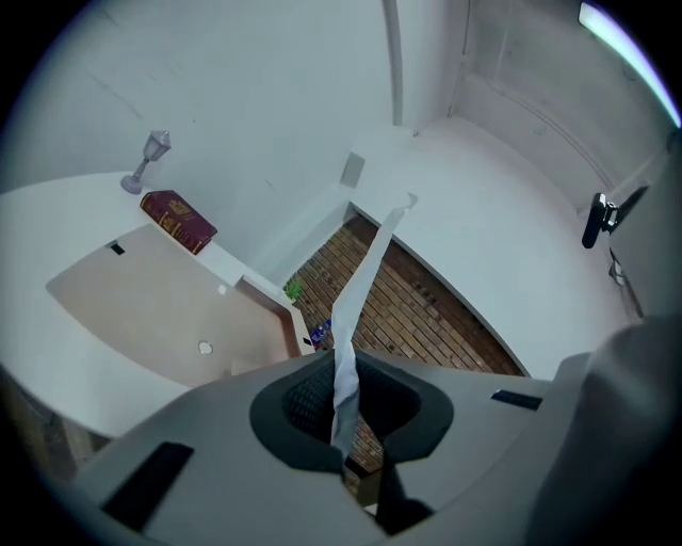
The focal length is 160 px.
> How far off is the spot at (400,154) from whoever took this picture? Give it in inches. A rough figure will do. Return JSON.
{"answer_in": 43}
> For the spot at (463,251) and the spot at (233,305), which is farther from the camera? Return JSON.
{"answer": "spot at (463,251)"}
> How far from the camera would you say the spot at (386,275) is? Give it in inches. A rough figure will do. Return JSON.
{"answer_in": 42}
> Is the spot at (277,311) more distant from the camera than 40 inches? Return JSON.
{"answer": false}
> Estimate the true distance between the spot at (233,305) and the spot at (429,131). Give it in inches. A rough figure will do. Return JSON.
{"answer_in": 74}
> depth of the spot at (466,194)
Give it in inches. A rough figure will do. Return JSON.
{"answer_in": 35}
